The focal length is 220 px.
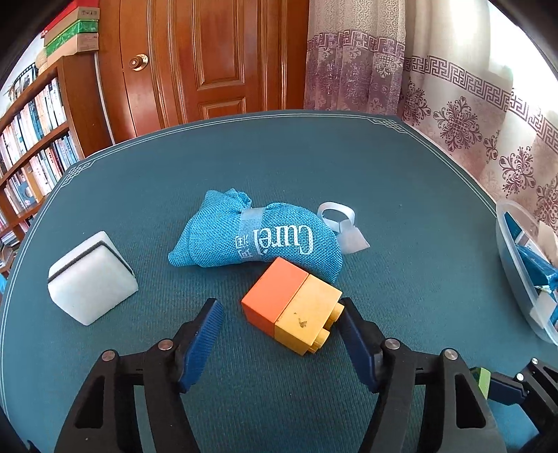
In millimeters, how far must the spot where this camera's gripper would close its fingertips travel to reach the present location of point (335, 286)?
38

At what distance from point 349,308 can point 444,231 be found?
157mm

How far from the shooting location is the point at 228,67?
1.930 ft

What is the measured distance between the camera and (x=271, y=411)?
0.088 metres

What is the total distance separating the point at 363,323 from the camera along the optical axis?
0.291ft

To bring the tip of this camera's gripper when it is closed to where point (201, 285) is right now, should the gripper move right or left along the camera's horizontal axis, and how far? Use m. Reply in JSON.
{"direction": "left", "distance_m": 0.052}

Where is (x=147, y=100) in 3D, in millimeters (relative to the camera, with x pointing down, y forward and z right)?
(-567, 575, -522)

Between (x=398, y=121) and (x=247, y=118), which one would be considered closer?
(x=247, y=118)

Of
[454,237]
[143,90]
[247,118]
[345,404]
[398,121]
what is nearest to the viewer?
[345,404]

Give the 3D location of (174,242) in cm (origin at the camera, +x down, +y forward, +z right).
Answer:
(-0.2, 15.6, -8.4)

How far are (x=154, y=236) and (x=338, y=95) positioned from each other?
1.721 feet

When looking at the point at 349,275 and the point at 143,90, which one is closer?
the point at 349,275

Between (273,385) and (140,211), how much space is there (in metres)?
0.192

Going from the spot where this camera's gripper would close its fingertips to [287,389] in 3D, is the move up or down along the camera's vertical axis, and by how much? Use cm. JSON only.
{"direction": "down", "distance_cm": 4.3}

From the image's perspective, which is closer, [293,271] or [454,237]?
[293,271]

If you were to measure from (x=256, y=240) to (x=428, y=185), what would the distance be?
24.3 centimetres

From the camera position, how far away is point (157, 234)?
0.161 m

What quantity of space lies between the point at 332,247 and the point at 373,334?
0.048 metres

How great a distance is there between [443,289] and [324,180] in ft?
0.502

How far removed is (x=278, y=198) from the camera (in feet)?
0.623

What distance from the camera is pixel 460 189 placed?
22.7 cm

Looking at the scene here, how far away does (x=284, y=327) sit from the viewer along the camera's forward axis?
0.088 m

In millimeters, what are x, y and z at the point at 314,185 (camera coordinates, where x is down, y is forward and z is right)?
(-58, 204, 34)

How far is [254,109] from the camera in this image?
75.2 cm

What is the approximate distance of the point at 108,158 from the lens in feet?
0.872

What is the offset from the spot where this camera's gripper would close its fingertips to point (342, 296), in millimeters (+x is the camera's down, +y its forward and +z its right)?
(-1, 1, 40)

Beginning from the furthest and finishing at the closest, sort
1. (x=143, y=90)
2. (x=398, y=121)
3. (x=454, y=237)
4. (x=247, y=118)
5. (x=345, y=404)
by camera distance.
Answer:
(x=143, y=90)
(x=398, y=121)
(x=247, y=118)
(x=454, y=237)
(x=345, y=404)
